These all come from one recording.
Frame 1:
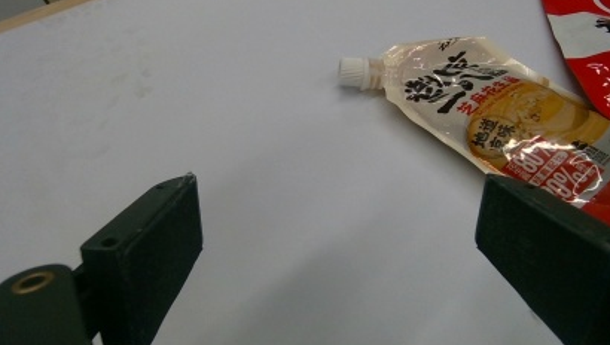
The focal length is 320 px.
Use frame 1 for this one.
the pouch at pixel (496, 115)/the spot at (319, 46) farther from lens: the spot at (319, 46)
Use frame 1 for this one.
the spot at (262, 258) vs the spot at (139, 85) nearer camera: the spot at (262, 258)
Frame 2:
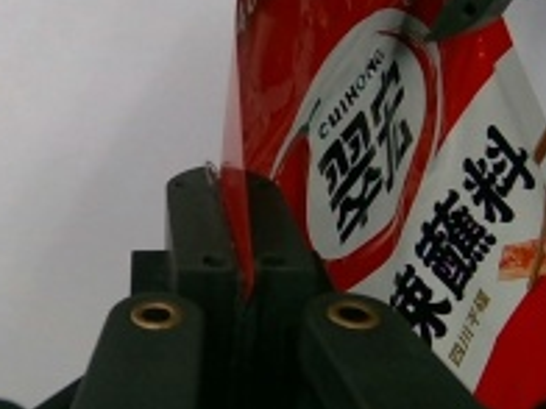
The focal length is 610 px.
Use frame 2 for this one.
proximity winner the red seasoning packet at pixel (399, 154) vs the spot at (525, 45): the red seasoning packet at pixel (399, 154)
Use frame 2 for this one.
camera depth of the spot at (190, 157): 0.331m
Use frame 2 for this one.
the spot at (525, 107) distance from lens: 0.195m
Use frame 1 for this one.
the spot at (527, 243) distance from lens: 0.076m
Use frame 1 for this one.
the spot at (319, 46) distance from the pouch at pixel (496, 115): 0.134m
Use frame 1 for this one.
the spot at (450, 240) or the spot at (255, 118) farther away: the spot at (255, 118)
